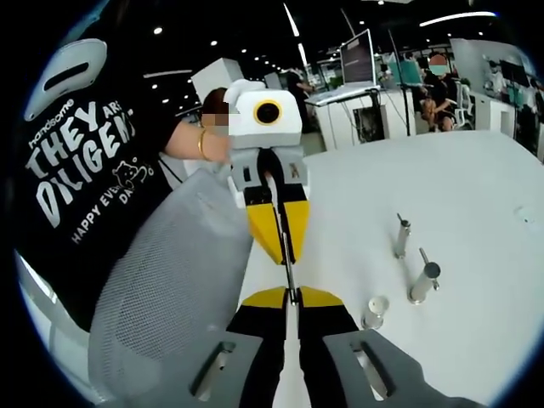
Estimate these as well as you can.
Please compute the straight-line distance between point 210,298 and point 249,186.
1: 9.0 inches 2: 23.9 inches 3: 39.0 inches 4: 14.7 inches
Answer: 1
closer to camera: point 249,186 or point 187,90?
1: point 187,90 2: point 249,186
Answer: 2
Give me the range from the camera to point 369,277.
1: 4.4 inches 2: 8.1 inches
Answer: 2
